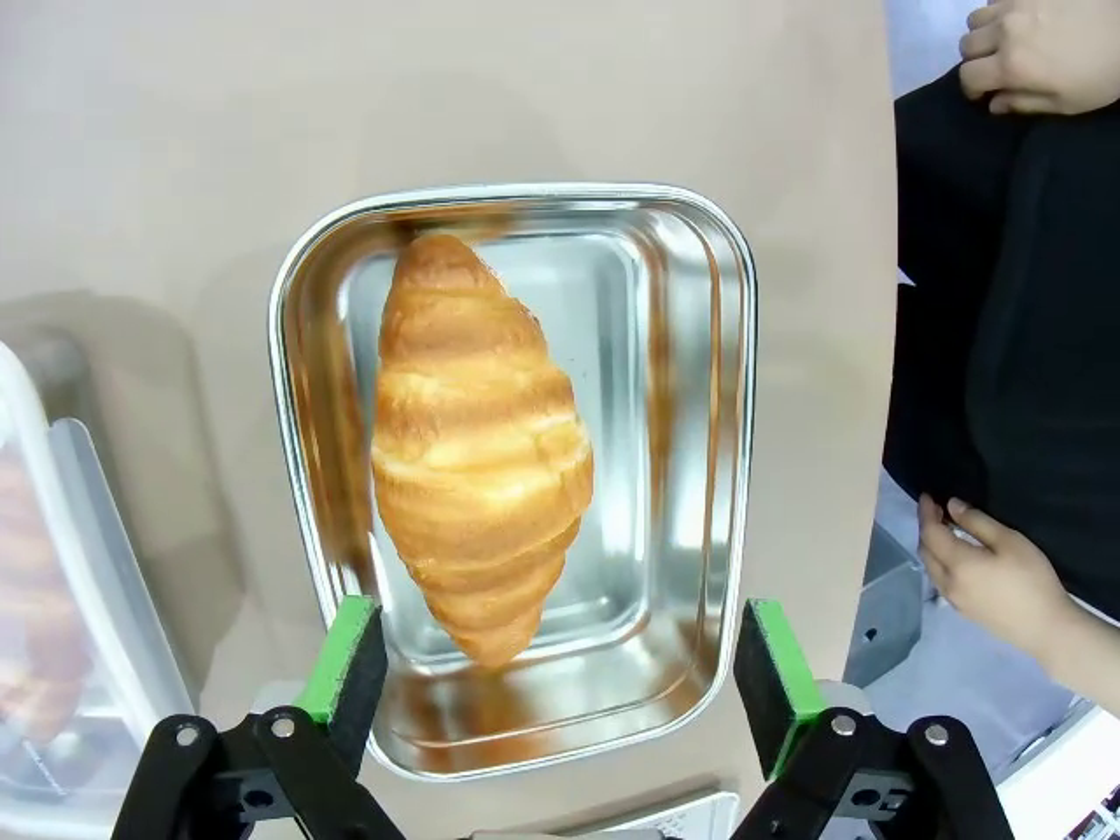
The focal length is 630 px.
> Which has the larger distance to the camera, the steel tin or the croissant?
The steel tin.
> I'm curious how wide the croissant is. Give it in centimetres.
Around 6.5 cm.
